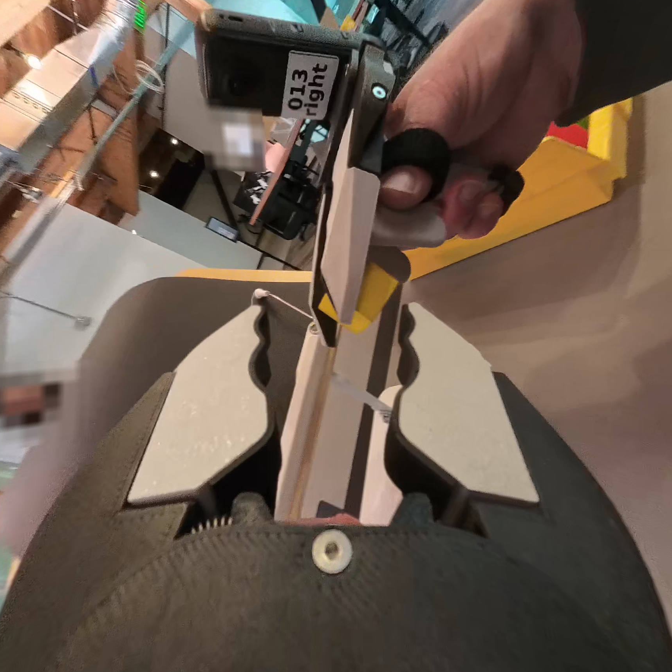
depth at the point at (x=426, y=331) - 107 millimetres
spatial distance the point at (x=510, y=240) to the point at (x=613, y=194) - 92 millimetres
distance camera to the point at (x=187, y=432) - 72 millimetres
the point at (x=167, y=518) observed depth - 57 millimetres
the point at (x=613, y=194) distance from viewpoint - 275 millimetres
